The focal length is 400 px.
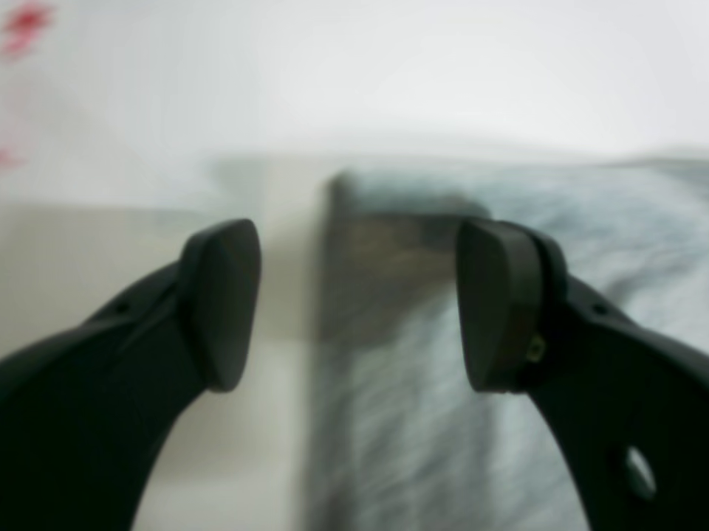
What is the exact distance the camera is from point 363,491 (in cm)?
11.9

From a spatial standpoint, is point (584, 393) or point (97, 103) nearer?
point (584, 393)

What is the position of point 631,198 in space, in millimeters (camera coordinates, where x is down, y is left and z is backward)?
(-23, -94, -132)

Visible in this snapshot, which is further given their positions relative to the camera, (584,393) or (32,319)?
(32,319)

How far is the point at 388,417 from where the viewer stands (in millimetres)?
121

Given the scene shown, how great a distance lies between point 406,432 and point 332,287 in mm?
50

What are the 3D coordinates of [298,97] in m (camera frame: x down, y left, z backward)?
(-0.051, 0.017, -0.123)

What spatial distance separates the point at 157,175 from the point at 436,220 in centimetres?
8.4

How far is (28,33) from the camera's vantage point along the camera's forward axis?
0.376ft

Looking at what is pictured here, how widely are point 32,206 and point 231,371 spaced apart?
0.074 metres

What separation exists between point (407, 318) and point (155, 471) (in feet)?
0.275

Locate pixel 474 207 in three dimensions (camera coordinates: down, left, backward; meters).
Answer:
(-0.019, -0.039, -0.128)

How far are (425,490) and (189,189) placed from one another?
4.49 inches

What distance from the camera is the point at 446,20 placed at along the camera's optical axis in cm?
13.1

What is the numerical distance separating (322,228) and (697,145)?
13.8 cm

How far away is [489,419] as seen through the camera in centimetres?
12.5

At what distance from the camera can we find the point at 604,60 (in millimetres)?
137

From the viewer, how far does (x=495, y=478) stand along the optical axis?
124mm

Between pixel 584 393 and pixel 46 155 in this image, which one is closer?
pixel 584 393

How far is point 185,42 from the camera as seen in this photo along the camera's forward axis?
12.0 cm

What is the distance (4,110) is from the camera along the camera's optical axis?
4.39 inches
